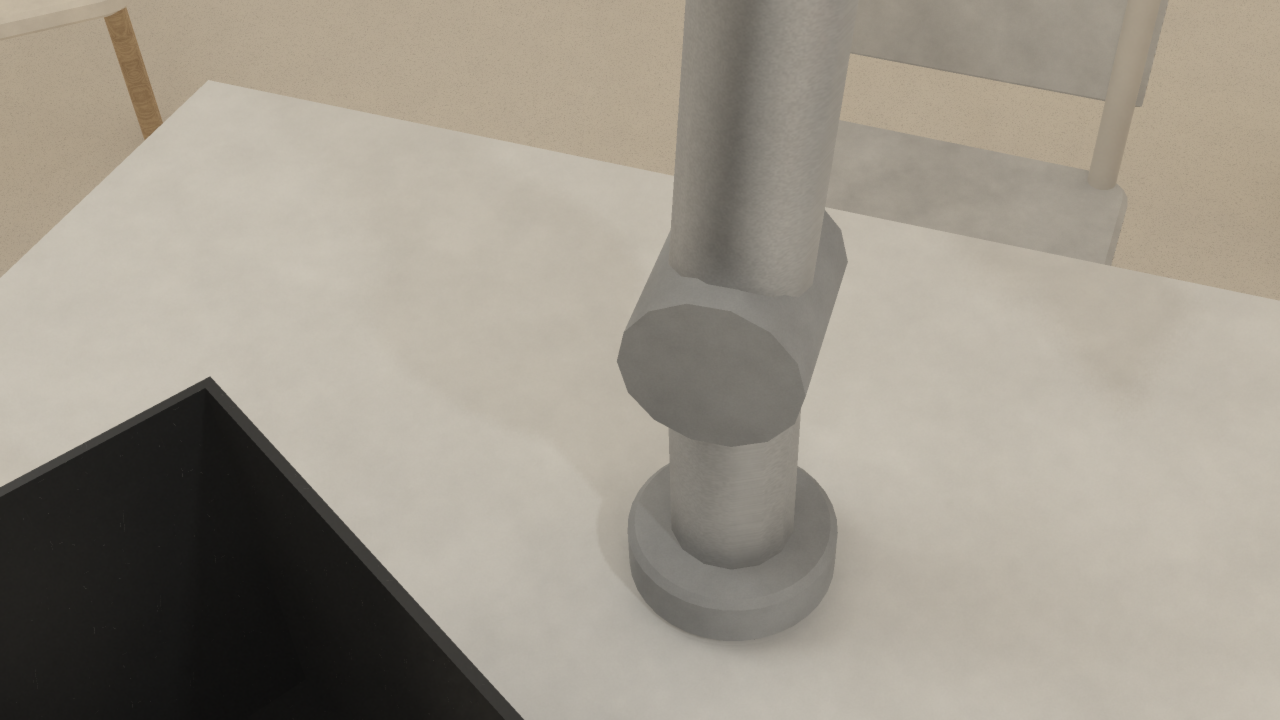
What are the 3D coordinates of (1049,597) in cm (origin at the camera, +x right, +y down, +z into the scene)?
(22.2, 12.9, 78.5)

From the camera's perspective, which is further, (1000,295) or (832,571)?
(1000,295)

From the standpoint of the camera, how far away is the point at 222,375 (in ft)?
3.053

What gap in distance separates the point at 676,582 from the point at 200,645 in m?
0.239

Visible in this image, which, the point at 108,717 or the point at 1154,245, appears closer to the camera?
the point at 108,717

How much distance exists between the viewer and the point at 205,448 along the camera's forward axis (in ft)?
2.045

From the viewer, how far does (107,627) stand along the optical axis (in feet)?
2.103

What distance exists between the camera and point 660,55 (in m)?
2.482

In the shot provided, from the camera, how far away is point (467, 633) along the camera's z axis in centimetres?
78.0

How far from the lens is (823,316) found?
66.1 centimetres

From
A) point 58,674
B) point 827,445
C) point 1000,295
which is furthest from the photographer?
point 1000,295

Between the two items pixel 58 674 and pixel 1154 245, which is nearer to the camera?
pixel 58 674

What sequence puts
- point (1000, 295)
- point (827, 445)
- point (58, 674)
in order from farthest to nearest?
point (1000, 295) → point (827, 445) → point (58, 674)

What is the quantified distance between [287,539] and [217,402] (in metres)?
0.068

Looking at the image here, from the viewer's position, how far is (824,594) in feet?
2.573

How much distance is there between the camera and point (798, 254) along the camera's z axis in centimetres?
62.0

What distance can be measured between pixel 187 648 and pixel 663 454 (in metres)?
0.305

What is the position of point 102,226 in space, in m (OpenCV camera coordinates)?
(-0.389, -0.097, 1.046)

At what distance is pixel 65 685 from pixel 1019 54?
1064 millimetres

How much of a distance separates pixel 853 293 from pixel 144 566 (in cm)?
50.8

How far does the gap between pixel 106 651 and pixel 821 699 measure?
34.9 cm

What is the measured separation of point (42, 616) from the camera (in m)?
0.612

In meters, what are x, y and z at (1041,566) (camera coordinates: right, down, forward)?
(0.222, 0.114, 0.800)
